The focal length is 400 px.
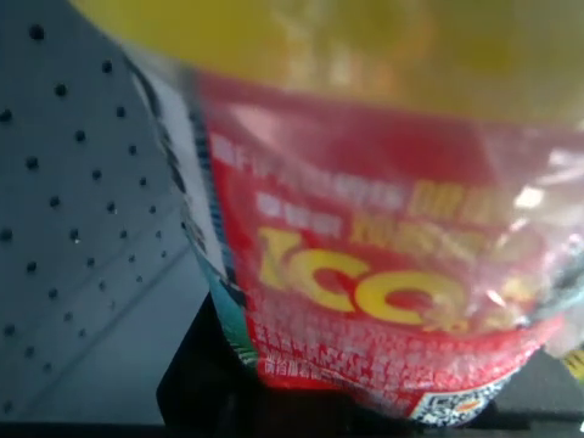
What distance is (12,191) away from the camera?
0.590ft

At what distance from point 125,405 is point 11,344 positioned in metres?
0.078

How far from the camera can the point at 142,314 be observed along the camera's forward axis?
0.973 feet

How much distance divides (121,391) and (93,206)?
0.121m

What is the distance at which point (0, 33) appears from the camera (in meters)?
0.150

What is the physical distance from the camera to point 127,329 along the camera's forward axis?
0.944 ft

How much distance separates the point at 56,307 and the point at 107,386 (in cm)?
6.6

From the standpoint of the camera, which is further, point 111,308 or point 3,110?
point 111,308

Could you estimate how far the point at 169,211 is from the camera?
29.1 cm

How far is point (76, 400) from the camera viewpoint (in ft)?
0.828

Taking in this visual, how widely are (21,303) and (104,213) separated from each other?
0.060m

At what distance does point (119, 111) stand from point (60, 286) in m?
0.102

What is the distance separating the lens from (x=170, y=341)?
0.285 meters

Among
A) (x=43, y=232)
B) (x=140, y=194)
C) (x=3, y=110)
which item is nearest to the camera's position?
(x=3, y=110)

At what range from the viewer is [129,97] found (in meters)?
0.216

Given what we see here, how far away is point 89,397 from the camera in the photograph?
0.255 metres

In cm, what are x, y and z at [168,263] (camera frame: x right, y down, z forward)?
(-9.6, 3.4, 31.8)

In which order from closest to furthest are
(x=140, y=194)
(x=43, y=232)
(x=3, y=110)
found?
(x=3, y=110)
(x=43, y=232)
(x=140, y=194)

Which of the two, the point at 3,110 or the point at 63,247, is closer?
the point at 3,110

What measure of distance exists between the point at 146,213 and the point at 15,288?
0.087 meters

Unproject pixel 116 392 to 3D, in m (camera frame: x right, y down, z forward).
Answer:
(-0.111, 0.110, 0.259)

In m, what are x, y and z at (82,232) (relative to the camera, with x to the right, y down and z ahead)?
(-0.115, 0.007, 0.226)

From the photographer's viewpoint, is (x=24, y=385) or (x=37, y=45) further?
(x=24, y=385)
